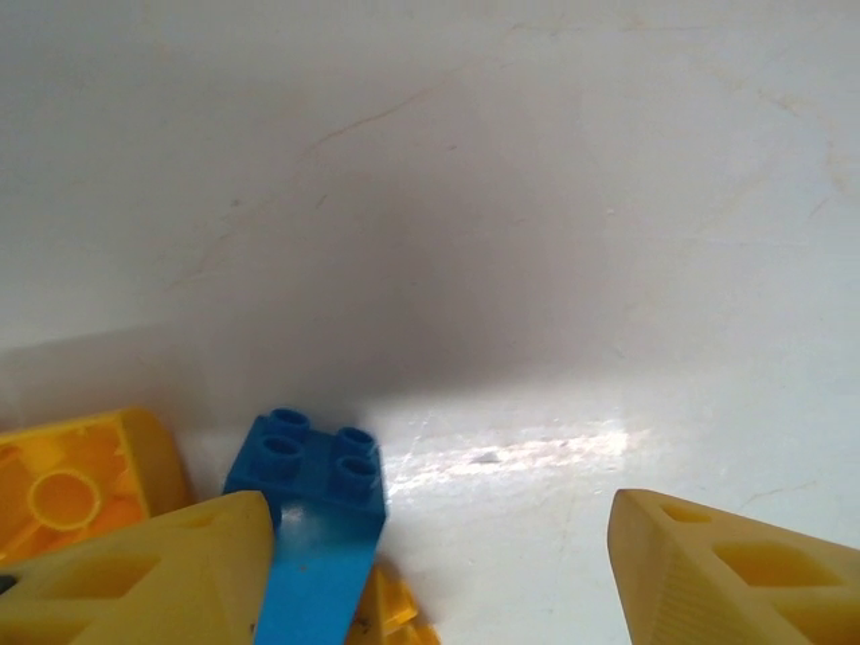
Operator: Suppose the yellow brick @ <81, 470> and the blue brick @ <309, 470> swapped spots. In the image, which side of the blue brick @ <309, 470> would the yellow brick @ <81, 470> then be on: left or right?
a) right
b) left
Robot: a
Operator: Which direction, right or left as seen by the camera, moves the blue brick @ <309, 470> horizontally farther from the yellow brick @ <81, 470>?
a) right
b) left
Robot: a
